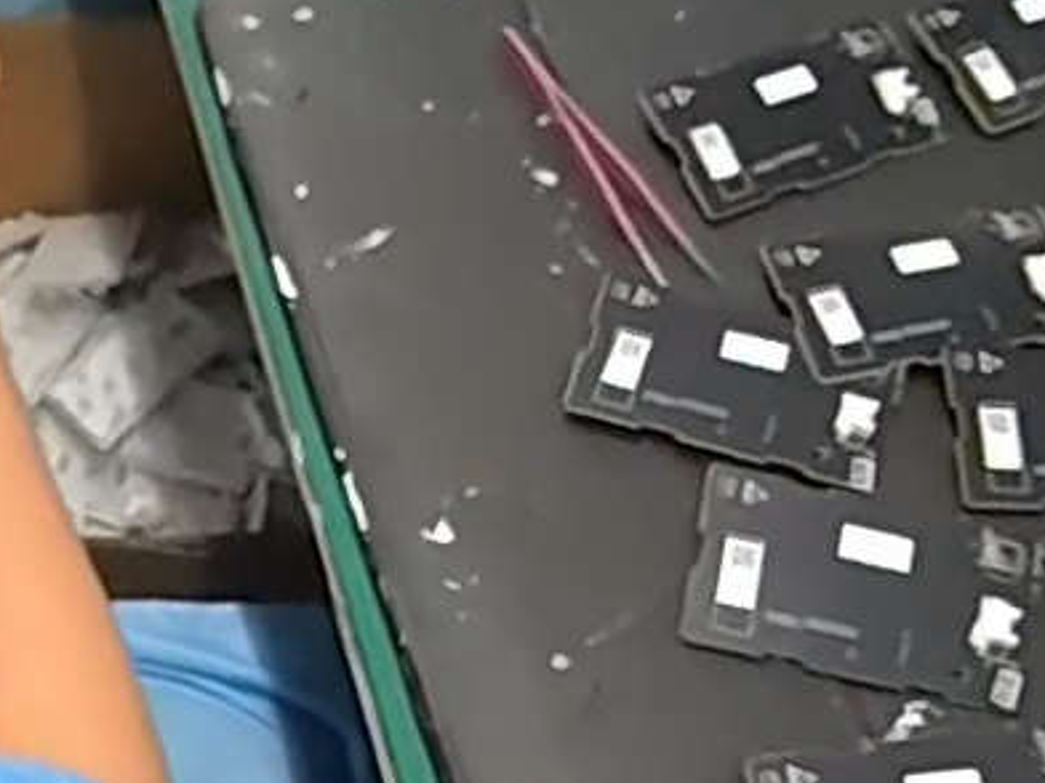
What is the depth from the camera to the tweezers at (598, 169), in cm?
53.4
